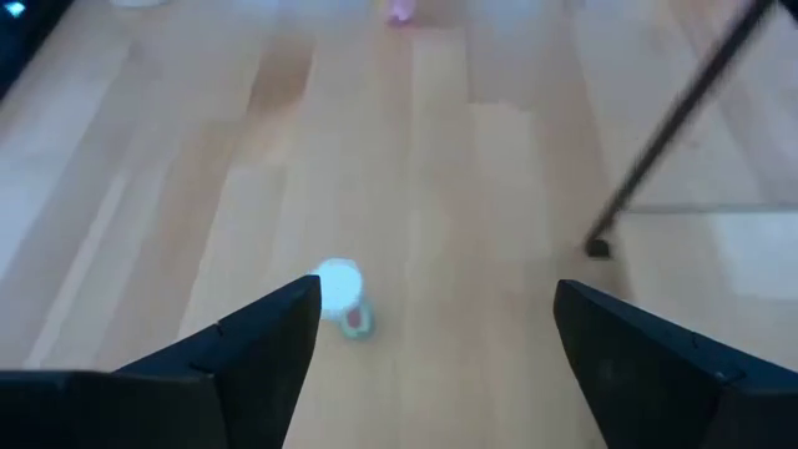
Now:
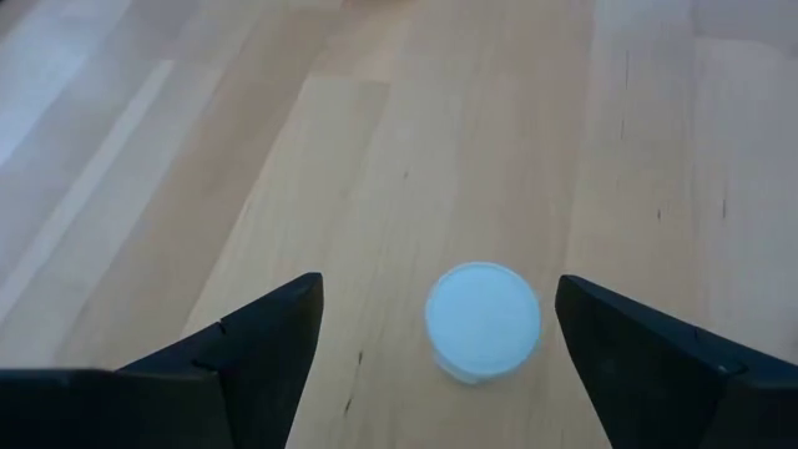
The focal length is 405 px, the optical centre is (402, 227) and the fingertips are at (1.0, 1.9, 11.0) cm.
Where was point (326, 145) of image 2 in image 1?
[251, 214]
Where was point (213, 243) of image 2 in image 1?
[183, 291]
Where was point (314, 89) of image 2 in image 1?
[237, 178]
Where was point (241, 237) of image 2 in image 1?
[202, 284]
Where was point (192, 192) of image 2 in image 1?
[160, 261]
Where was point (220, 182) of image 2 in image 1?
[179, 251]
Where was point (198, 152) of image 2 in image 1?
[159, 233]
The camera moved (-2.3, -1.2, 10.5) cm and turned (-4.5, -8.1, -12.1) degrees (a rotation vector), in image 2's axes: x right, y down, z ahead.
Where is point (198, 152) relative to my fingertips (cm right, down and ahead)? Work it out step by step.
Match in image 1: (159, 233)
Lens distortion: small
Corrected for the turn = (159, 233) rotated by (4.5, 8.1, 12.1) degrees = (237, 160)
Disparity in x = 237 - 198 = 39 px
Pixels from centre = 237 - 402 = -165 px
Depth = (focal length * move right - pixels from centre * move ahead) / disparity = (405 * (-2.3) - (-165) * 10.5) / 39 = (-931.5 - (-1732.5)) / 39 = 801 / 39 = 20.5 cm
Right of the camera = (x - centre x) * depth / focal length = (198 - 402) * 20.5 / 405 = -10.3 cm
Down from the camera = (y - centre y) * depth / focal length = (152 - 227) * 20.5 / 405 = -3.8 cm
Offset = (right, down, depth) - fingertips = (-10.3, -3.8, 20.5) - (1.0, 1.9, 11.0) = (-11.3, -5.7, 9.5) cm
Is that point where the fingertips would close? no
